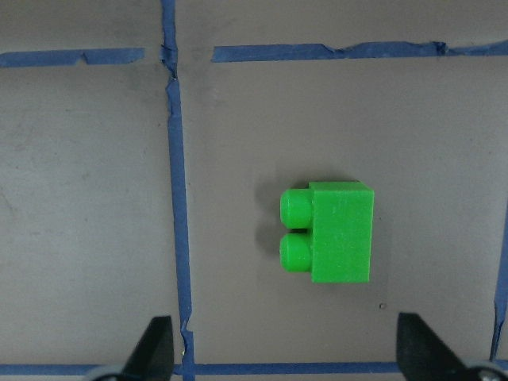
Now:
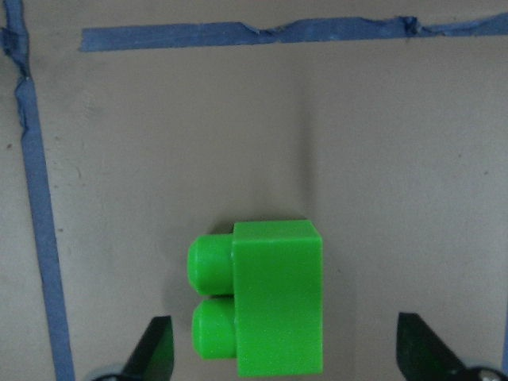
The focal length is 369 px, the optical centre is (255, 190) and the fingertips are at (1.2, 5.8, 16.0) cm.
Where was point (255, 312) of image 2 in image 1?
[326, 240]
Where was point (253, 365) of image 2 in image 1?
[323, 275]
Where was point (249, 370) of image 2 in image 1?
[320, 278]
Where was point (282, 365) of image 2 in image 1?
[342, 276]
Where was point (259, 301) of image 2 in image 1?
[330, 232]
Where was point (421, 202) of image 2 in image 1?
[442, 171]
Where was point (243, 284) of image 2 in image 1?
[320, 220]
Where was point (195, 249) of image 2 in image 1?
[287, 198]
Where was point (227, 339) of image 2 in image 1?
[306, 258]
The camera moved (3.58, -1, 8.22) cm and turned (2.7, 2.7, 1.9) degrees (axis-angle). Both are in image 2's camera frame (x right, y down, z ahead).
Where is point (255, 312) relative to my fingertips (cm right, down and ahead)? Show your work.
Match in image 1: (326, 240)
Lens distortion: small
With the camera's turn undone = (326, 240) rotated by (-2.7, -2.7, -1.9) degrees = (310, 255)
Parallax in y = 255 − 312 = -57 px
Pixels from centre = 255 − 190 = 65 px
Depth = (focal length × move down − pixels from centre × move ahead) ÷ parallax = (369 × (-1) − 65 × 8.22) ÷ (-57) = (-369 − 534.3) ÷ (-57) = -903.3 ÷ (-57) = 15.8 cm
Right of the camera = (x − centre x) × depth ÷ focal length = (255 − 255) × 15.8 ÷ 369 = 0.0 cm
Down from the camera = (y − centre y) × depth ÷ focal length = (312 − 190) × 15.8 ÷ 369 = 5.2 cm
Offset = (right, down, depth) − fingertips = (0.0, 5.2, 15.8) − (1.2, 5.8, 16.0) = (-1.2, -0.6, -0.2) cm
Between the fingers? yes
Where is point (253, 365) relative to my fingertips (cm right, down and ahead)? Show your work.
Match in image 1: (323, 275)
Lens distortion: small
With the camera's turn undone = (323, 275) rotated by (-2.7, -2.7, -1.9) degrees = (309, 291)
Parallax in y = 291 − 365 = -74 px
Pixels from centre = 291 − 190 = 101 px
Depth = (focal length × move down − pixels from centre × move ahead) ÷ parallax = (369 × (-1) − 101 × 8.22) ÷ (-74) = (-369 − 830.22) ÷ (-74) = -1199.22 ÷ (-74) = 16.2 cm
Right of the camera = (x − centre x) × depth ÷ focal length = (253 − 255) × 16.2 ÷ 369 = -0.1 cm
Down from the camera = (y − centre y) × depth ÷ focal length = (365 − 190) × 16.2 ÷ 369 = 7.7 cm
Offset = (right, down, depth) − fingertips = (-0.1, 7.7, 16.2) − (1.2, 5.8, 16.0) = (-1.3, 1.9, 0.2) cm
Between the fingers? no
